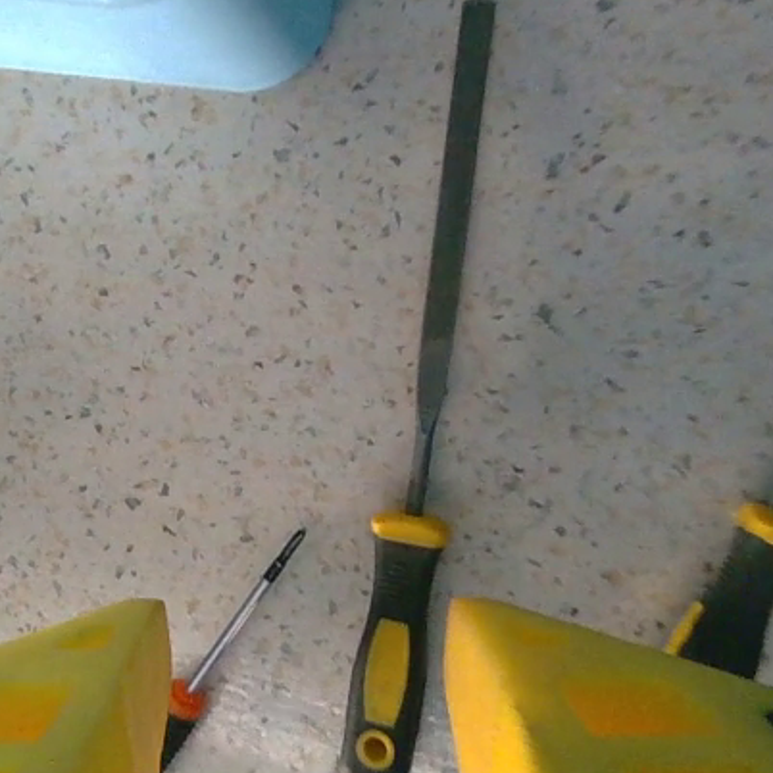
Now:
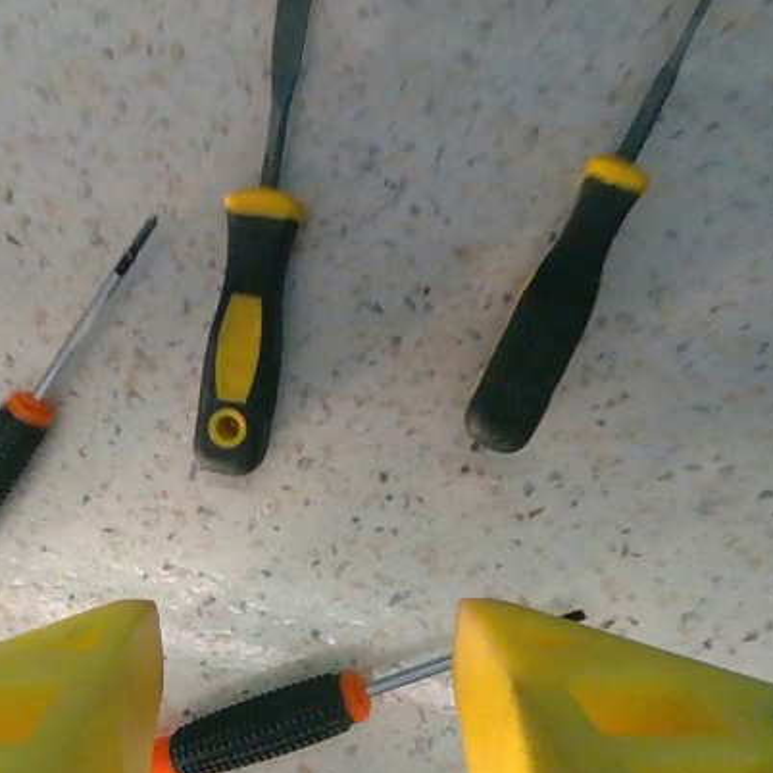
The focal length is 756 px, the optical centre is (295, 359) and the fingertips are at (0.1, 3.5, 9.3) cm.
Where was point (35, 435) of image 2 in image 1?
[187, 726]
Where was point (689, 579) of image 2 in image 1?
out of view
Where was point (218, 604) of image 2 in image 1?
out of view
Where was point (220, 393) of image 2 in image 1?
[368, 714]
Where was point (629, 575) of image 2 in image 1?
out of view
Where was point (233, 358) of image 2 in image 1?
[381, 681]
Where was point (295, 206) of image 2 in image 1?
[440, 532]
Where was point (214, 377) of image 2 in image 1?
[362, 699]
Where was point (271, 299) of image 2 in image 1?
[418, 625]
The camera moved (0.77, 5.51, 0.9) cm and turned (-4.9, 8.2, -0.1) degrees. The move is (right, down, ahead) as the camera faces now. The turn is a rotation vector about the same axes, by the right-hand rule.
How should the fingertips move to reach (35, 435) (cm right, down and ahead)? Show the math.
Match in image 1: (187, 726)
Lens distortion: small
Corrected for the turn = (187, 726) rotated by (4.9, -8.2, 0.1) degrees = (79, 659)
Shift in y = 659 - 435 = 224 px
Pixels from centre = 659 - 359 = 300 px
Depth = (focal length * move down - pixels from centre * move ahead) / shift = (756 * 5.51 - 300 * 0.9) / 224 = (4165.56 - 270) / 224 = 3895.56 / 224 = 17.4 cm
Right of the camera = (x - centre x) * depth / focal length = (35 - 295) * 17.4 / 756 = -6.0 cm
Down from the camera = (y - centre y) * depth / focal length = (435 - 359) * 17.4 / 756 = 1.7 cm
Offset = (right, down, depth) - fingertips = (-6.0, 1.7, 17.4) - (0.1, 3.5, 9.3) = (-6.1, -1.8, 8.1) cm
Would the fingertips close on that exact spot? no
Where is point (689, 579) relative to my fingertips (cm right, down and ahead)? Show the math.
Match in image 1: out of view, so can't triangulate
Depth by eye ~ 15.9 cm
Right of the camera = (x - centre x) * depth / focal length = (689 - 295) * 15.9 / 756 = 8.3 cm
Down from the camera = (y - centre y) * depth / focal length = (579 - 359) * 15.9 / 756 = 4.6 cm
Offset = (right, down, depth) - fingertips = (8.3, 4.6, 15.9) - (0.1, 3.5, 9.3) = (8.2, 1.1, 6.6) cm
Would the fingertips close on that exact spot? no
